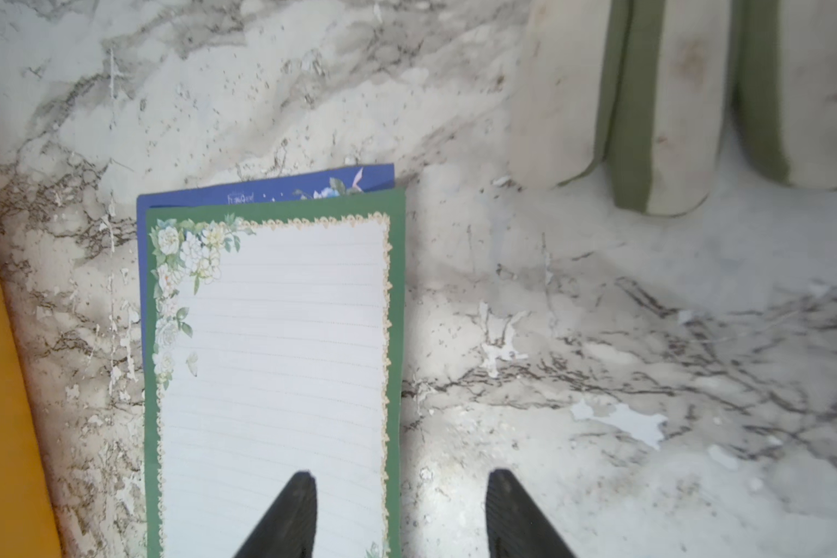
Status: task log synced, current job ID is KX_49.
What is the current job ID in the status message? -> The current job ID is KX_49.
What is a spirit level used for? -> A spirit level is used to check whether a surface is perfectly horizontal or vertical.
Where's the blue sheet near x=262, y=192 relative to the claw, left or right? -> left
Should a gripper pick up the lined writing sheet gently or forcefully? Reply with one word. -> Gently
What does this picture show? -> It shows a lined sheet of stationery with a green, flower-decorated border lying over a blue sheet on a worn marble-patterned surface.
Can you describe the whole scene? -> A marble-patterned surface with grey and brown veining and some worn white patches holds a green-bordered lined sheet on top of a blue one. A blurry off-white and green object with rounded ends sits at the upper right, and a yellow-orange edge shows at the far left. Two dark gripper fingertips reach in from the bottom.
